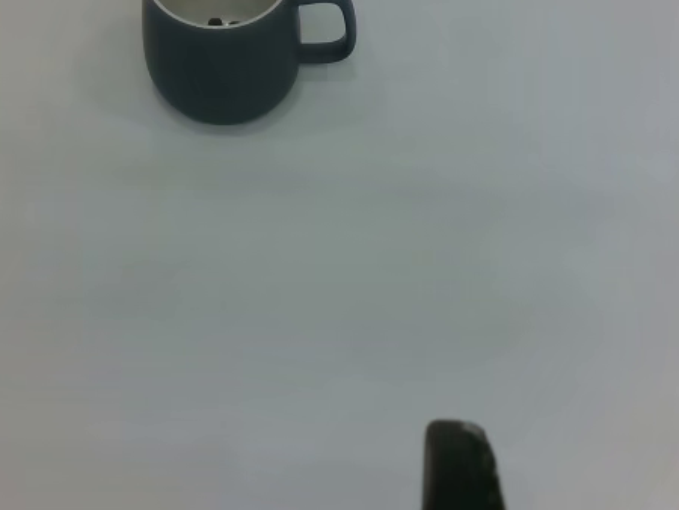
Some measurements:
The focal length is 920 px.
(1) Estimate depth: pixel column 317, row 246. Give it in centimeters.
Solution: 52.1 cm.
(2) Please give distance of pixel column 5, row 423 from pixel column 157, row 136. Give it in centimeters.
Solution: 18.8 cm.
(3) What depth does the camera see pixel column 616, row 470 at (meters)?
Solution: 0.472 m.
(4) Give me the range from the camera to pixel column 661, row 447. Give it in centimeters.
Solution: 47.9 cm.
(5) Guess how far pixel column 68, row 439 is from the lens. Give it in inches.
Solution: 18.1 in.
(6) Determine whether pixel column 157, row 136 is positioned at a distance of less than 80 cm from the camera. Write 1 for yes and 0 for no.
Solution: 1
